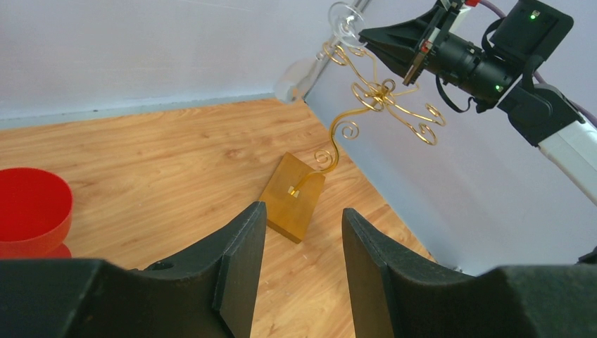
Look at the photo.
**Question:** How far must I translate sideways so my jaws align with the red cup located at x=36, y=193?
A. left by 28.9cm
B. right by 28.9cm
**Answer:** A

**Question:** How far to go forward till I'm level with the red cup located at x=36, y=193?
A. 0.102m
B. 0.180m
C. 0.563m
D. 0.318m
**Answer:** A

